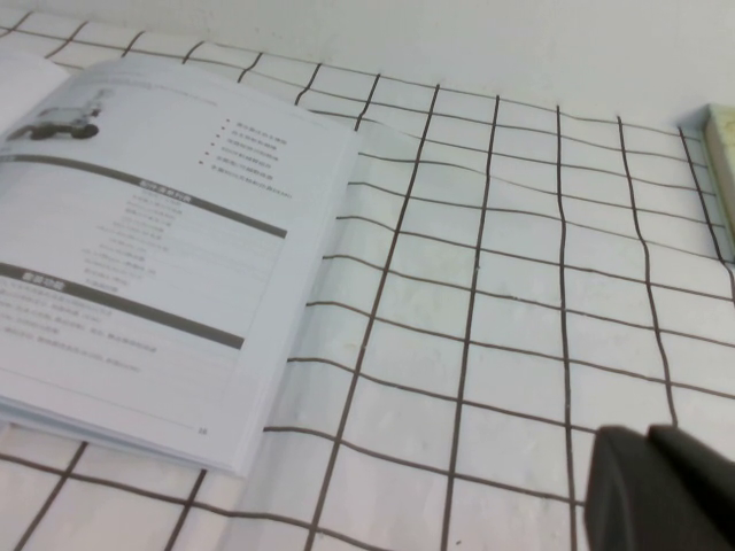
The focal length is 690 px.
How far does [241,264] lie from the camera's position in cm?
34.9

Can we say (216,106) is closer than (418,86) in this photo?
Yes

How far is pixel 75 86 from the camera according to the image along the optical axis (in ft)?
1.474

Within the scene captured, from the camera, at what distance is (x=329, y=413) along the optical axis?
0.293 m

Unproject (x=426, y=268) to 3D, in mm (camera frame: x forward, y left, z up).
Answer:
(376, -33, 12)

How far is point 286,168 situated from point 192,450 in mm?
205

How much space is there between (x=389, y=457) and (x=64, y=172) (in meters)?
0.225

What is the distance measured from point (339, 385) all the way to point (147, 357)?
8.2 centimetres

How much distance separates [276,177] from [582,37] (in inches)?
10.22

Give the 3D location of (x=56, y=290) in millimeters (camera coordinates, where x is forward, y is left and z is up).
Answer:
(304, 134, 0)

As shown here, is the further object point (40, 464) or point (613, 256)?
point (613, 256)

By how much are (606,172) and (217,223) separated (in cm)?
26.8

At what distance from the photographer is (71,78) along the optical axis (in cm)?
47.5

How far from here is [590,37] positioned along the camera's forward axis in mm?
509

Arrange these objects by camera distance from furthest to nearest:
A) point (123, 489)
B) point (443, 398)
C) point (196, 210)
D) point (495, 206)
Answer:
point (495, 206) → point (196, 210) → point (443, 398) → point (123, 489)

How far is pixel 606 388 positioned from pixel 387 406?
105mm

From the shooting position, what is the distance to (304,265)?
0.362 metres

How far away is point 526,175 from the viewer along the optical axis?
0.463m

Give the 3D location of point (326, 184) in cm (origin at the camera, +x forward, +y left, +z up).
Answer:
(42.2, 2.3, 6.5)

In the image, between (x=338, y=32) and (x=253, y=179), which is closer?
(x=253, y=179)

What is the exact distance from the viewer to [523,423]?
0.303m

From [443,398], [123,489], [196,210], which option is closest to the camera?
[123,489]

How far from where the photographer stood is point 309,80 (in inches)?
20.82
